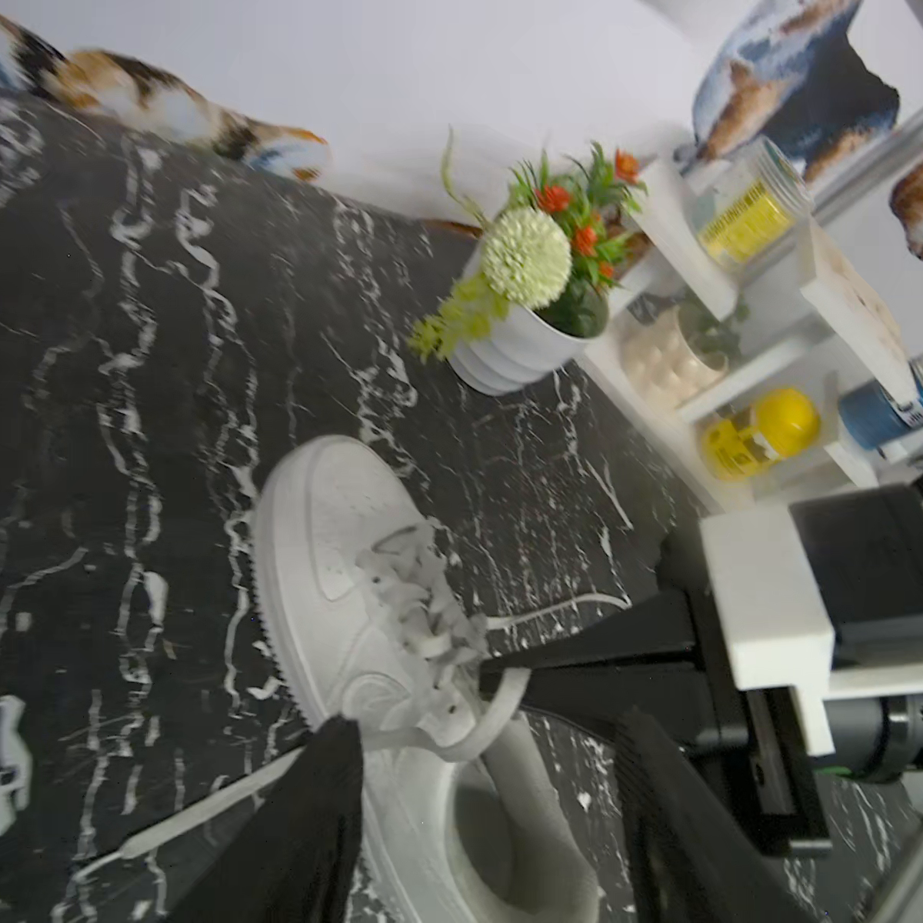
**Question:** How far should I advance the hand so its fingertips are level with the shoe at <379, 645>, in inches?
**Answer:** The shoe at <379, 645> is 5.4 inches ahead.

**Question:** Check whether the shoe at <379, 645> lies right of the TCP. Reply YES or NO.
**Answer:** NO

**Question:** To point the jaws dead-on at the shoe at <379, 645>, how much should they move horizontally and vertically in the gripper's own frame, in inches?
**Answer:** Shift 2.4 inches left and 4.7 inches down.

